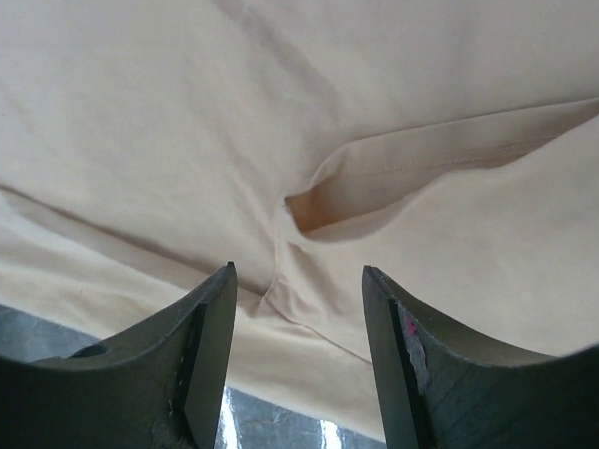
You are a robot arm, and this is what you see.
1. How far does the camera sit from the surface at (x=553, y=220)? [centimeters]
19.5 cm, roughly.
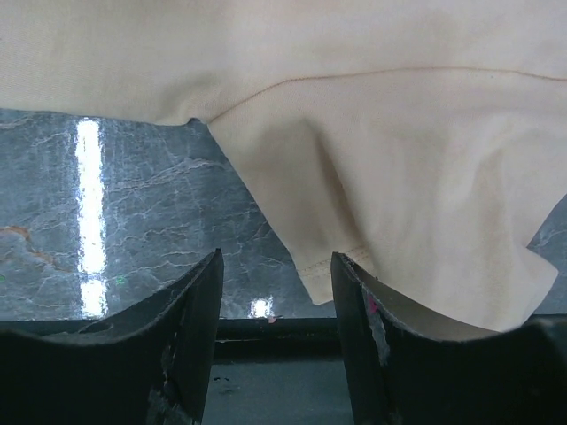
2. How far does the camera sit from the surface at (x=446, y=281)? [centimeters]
16.4 cm, roughly.
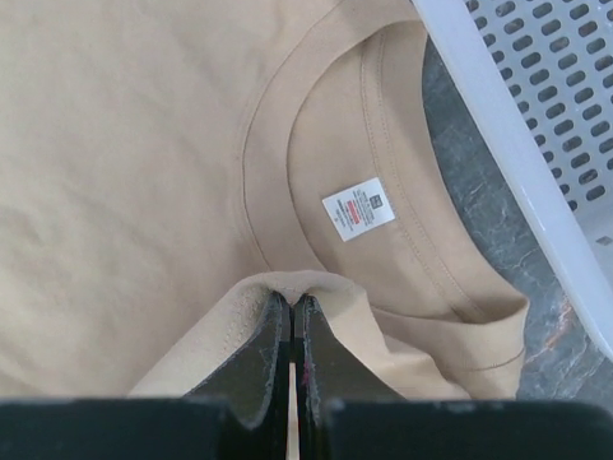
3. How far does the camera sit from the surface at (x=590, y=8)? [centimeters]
25.2 cm, roughly.
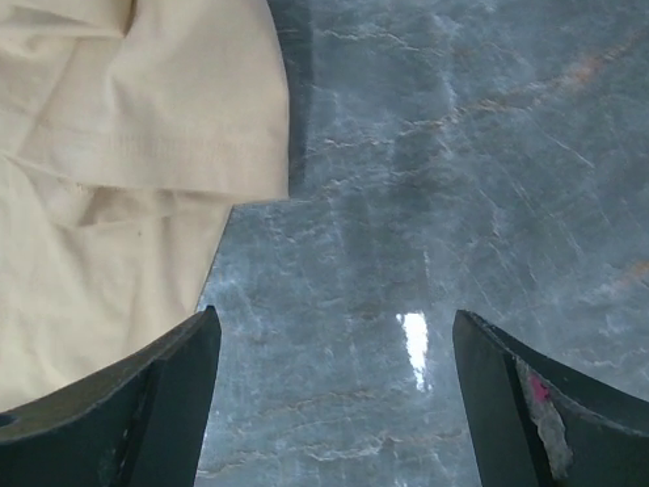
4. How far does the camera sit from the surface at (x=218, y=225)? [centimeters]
25.2 cm, roughly.
